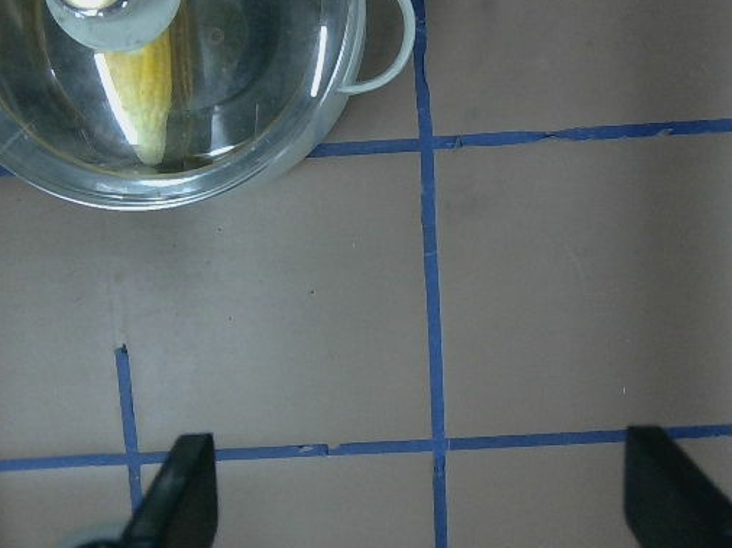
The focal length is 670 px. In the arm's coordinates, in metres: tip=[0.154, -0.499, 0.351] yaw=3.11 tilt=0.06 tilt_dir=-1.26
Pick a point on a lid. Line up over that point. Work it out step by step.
Lid: at (133, 16)
Spot straight below the gripper: (393, 252)
Gap right in the image ≈ -0.123 m
Gap up in the image ≈ 0.139 m
Image right, in the arm's axes = (cos(yaw), sin(yaw)) = (cos(3.11), sin(3.11)) = (-1.000, 0.032)
Image up, in the arm's axes = (-sin(yaw), cos(yaw)) = (-0.032, -1.000)
Move = gap right * image right + gap up * image up = -0.123 * (-1.000, 0.032) + 0.139 * (-0.032, -1.000) = (0.119, -0.143) m
New position = tip + move = (0.154, -0.499) + (0.119, -0.143) = (0.273, -0.642) m
Length of the move = sqrt(0.119^2 + (-0.143)^2) = 0.186 m
Lined up already (within 0.02 m)? 0.186 >= 0.02, so no
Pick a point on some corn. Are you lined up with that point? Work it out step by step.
Corn: at (136, 78)
Spot straight below the gripper: (393, 252)
Gap right in the image ≈ -0.155 m
Gap up in the image ≈ 0.122 m
Image right, in the arm's axes = (cos(yaw), sin(yaw)) = (cos(3.11), sin(3.11)) = (-1.000, 0.032)
Image up, in the arm's axes = (-sin(yaw), cos(yaw)) = (-0.032, -1.000)
Move = gap right * image right + gap up * image up = -0.155 * (-1.000, 0.032) + 0.122 * (-0.032, -1.000) = (0.151, -0.127) m
New position = tip + move = (0.154, -0.499) + (0.151, -0.127) = (0.305, -0.626) m
Length of the move = sqrt(0.151^2 + (-0.127)^2) = 0.197 m
Lined up (within 0.02 m)? 0.197 >= 0.02, so no
